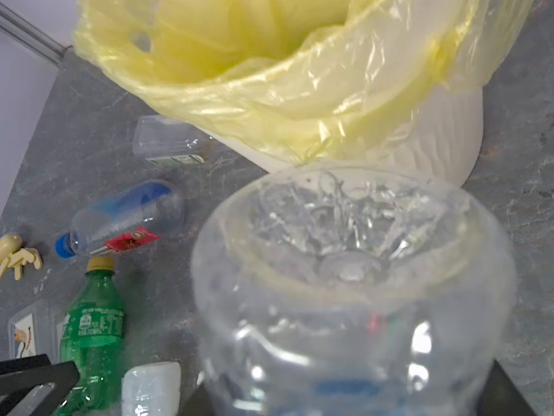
From where the picture was taken, the spot at pixel (505, 225) is about 385 mm away.
In camera coordinates, the spot at pixel (138, 223) has a depth of 553 mm.
In this image, the depth of the spot at pixel (81, 160) is roughly 753 mm.
The picture puts the spot at pixel (96, 256) at a depth of 595 mm.
Along the camera's viewing axis, the spot at pixel (316, 153) is 227 mm out.
Measured in 3D, the distance from the spot at pixel (81, 160) to the spot at pixel (96, 256) is 226 mm.
